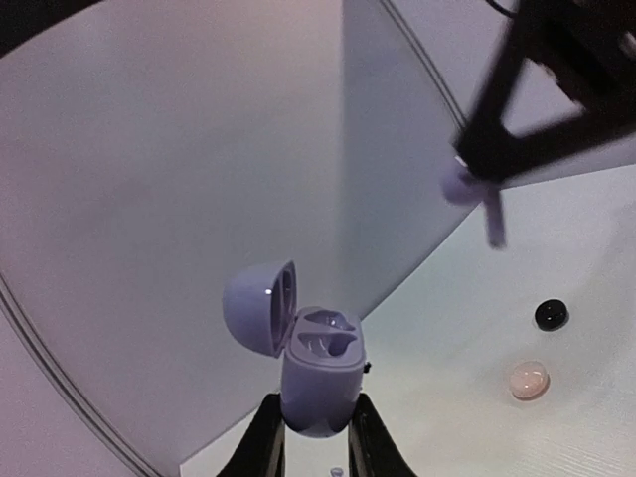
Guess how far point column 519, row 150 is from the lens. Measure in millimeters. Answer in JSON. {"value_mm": 79}
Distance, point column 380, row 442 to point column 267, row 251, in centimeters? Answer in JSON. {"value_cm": 61.2}
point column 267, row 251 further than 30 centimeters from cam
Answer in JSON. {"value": true}
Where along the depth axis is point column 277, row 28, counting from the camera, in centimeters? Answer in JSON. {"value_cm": 71.4}
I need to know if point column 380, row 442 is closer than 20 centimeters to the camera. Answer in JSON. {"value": true}
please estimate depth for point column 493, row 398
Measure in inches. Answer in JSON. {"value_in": 13.6}
